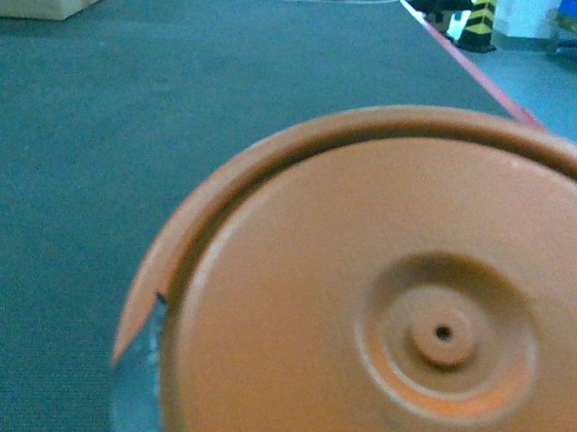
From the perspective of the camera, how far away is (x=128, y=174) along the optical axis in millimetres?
505

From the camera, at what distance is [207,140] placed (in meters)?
0.59

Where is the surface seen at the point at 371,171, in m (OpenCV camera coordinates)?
(0.017, -0.009, 0.097)

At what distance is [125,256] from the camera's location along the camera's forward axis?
0.39 meters

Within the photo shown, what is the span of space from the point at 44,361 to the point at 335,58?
771 millimetres

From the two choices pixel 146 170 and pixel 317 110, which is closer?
pixel 146 170

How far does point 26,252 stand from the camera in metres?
0.39

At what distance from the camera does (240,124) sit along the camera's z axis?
640mm

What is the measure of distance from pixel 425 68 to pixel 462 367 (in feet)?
2.96

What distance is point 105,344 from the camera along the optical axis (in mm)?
312

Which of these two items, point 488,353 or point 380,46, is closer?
point 488,353

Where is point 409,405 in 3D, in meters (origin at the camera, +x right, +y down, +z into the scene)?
(0.019, 0.030, 0.073)

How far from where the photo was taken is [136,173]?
0.51m

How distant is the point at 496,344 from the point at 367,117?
5.3 centimetres

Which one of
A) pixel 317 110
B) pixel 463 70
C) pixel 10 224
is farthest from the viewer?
pixel 463 70

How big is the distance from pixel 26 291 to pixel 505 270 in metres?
0.36

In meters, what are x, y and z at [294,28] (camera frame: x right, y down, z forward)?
(0.014, -0.406, 1.063)

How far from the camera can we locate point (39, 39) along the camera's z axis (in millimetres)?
892

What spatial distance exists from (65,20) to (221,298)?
3.633 ft

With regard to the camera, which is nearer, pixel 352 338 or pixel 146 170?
pixel 352 338

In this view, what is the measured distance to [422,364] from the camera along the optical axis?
7.6 cm

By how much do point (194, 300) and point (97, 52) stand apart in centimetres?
88.7

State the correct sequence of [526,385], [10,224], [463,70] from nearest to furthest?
[526,385], [10,224], [463,70]
